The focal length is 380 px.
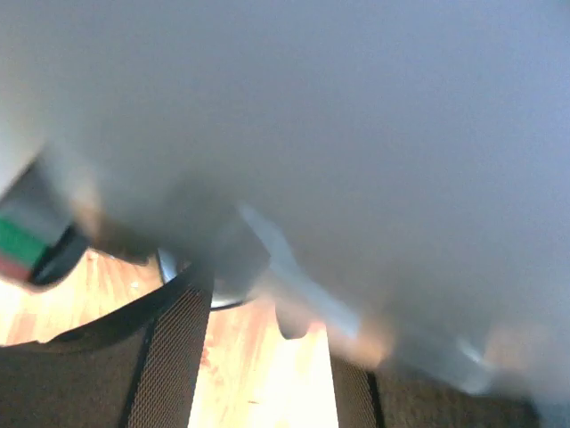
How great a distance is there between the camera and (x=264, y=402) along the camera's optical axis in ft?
0.679

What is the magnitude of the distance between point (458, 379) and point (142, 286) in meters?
0.159

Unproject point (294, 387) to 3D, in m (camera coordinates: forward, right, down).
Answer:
(0.215, 0.005, 0.097)

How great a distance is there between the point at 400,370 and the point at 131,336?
4.9 cm

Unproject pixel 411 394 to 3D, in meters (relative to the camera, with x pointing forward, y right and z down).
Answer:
(0.049, 0.016, 0.023)

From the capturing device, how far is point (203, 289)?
4.67 inches

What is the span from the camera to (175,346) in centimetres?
8.8

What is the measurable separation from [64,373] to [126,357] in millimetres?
15

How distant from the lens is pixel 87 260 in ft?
0.528

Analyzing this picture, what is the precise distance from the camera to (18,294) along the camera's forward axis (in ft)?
0.494

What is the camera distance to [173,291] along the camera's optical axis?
0.339 ft

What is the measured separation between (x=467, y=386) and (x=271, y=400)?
19.4 centimetres

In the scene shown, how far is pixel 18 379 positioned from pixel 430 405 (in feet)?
0.150

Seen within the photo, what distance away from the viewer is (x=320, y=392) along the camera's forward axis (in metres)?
0.223

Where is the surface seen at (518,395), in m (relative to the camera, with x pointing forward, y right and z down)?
(0.032, 0.019, 0.015)

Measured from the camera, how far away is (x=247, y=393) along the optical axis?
20.2 cm

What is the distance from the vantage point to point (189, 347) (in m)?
0.101

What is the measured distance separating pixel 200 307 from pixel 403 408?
73 mm
